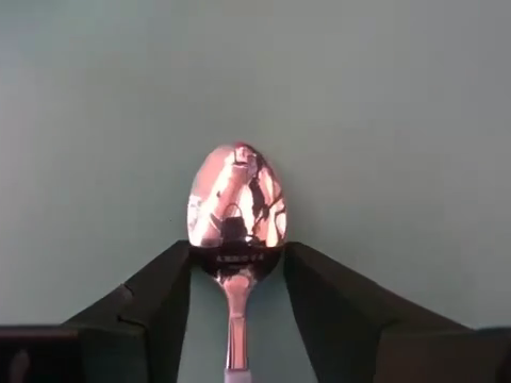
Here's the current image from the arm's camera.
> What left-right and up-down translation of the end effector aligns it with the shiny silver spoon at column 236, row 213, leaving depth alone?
Left by 0.2 cm / up by 1.8 cm
